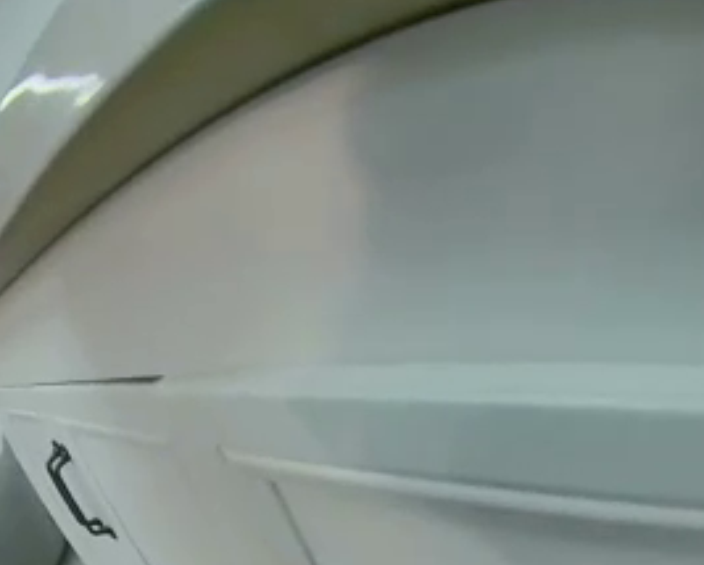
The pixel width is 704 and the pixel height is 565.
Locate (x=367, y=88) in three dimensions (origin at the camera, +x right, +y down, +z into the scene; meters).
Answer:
(0.003, -0.049, 0.103)

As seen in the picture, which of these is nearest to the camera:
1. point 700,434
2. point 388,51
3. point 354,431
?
point 700,434

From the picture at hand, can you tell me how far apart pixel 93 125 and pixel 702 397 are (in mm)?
175

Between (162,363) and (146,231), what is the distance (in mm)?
63

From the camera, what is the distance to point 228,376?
0.517 ft

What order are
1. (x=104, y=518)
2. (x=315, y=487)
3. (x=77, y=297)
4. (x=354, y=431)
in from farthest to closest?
(x=104, y=518) > (x=77, y=297) > (x=315, y=487) > (x=354, y=431)

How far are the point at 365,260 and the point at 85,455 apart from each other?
0.357m

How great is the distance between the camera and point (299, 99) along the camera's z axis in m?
0.114

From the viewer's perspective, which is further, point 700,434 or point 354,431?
point 354,431

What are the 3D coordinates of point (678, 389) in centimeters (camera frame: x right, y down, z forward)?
(7.2, 1.9, 7.0)

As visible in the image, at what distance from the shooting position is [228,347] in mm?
154

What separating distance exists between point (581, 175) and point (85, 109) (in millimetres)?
128

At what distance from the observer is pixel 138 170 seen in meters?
0.161

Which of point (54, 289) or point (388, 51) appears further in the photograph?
point (54, 289)

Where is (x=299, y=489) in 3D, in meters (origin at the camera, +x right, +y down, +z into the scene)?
(-0.024, 0.083, 0.148)

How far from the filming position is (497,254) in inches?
3.63

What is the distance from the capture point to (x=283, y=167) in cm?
12.1

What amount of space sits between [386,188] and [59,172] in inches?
4.80

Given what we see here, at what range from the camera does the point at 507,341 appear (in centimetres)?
9.4

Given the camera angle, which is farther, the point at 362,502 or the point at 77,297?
the point at 77,297

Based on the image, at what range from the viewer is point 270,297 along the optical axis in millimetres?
135

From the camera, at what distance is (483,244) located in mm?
94

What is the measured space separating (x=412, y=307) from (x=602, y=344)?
49 millimetres
